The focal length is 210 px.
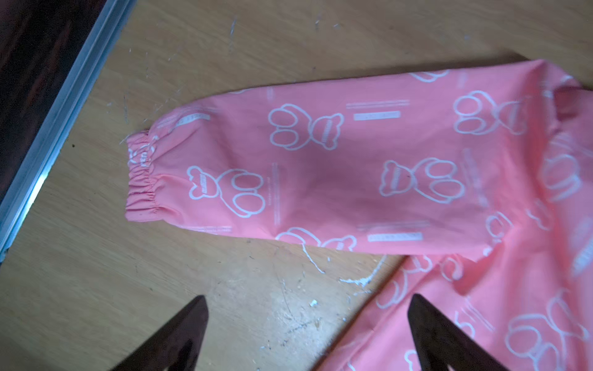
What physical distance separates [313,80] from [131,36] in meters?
0.184

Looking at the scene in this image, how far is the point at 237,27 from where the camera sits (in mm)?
204

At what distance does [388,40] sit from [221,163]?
19.6 centimetres

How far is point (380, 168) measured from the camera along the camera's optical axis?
0.194 metres

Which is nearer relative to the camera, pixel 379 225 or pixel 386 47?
pixel 379 225

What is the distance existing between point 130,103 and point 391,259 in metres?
0.288

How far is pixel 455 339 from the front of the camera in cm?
6.2

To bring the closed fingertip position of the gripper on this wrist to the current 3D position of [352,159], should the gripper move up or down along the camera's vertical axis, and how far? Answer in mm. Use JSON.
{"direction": "up", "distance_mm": 73}

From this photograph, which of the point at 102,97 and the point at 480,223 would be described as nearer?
the point at 480,223

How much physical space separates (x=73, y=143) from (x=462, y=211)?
0.367m

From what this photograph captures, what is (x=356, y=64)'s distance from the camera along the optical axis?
20.3cm

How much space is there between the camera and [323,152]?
199 mm

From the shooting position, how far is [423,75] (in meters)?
0.192

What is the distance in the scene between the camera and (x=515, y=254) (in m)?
0.184

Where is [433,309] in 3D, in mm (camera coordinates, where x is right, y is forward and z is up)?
(48, 75, -42)

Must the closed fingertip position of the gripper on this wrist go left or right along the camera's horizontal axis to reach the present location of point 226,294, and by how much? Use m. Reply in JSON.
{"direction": "left", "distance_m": 0.069}

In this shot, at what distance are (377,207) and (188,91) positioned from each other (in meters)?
0.206

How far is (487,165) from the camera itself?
7.44 inches

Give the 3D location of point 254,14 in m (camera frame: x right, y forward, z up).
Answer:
(-0.044, 0.205, 0.157)

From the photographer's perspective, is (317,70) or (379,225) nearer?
(379,225)

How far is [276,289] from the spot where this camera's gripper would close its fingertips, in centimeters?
11.1

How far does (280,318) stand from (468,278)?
17.3 cm

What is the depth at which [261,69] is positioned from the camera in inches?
7.97

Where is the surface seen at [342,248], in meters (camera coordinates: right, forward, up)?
(0.038, 0.180, -0.052)

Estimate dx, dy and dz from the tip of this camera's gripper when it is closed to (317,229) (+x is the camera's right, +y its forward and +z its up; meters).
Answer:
(0.016, 0.088, 0.013)
